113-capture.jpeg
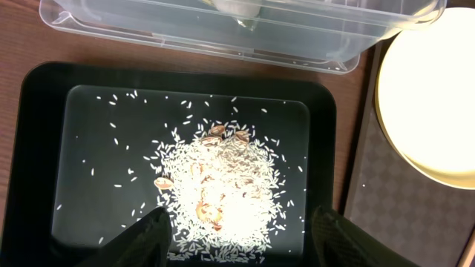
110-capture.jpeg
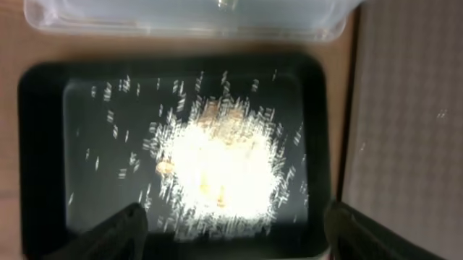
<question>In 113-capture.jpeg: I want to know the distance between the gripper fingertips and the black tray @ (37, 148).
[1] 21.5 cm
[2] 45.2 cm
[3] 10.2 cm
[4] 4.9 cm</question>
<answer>1</answer>
